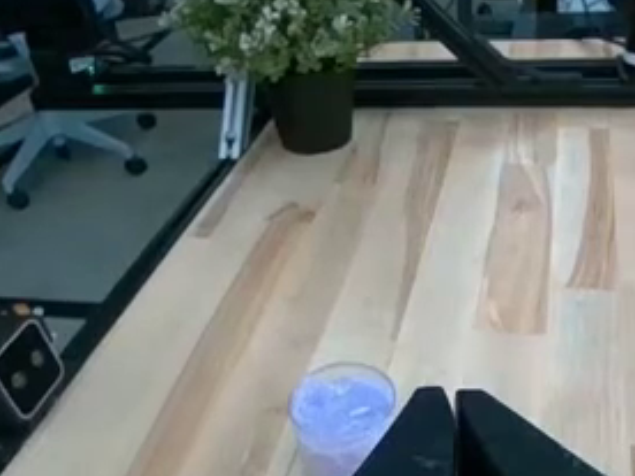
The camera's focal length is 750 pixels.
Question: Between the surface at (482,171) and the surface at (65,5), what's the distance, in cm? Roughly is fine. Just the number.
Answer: 46

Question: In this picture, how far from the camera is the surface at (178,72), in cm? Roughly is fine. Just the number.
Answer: 82

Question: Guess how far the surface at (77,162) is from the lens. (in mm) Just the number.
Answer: 2787

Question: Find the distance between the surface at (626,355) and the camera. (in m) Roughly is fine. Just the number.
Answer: 0.40

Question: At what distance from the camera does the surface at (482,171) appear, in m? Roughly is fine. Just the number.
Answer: 0.61

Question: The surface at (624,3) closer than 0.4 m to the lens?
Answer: No.

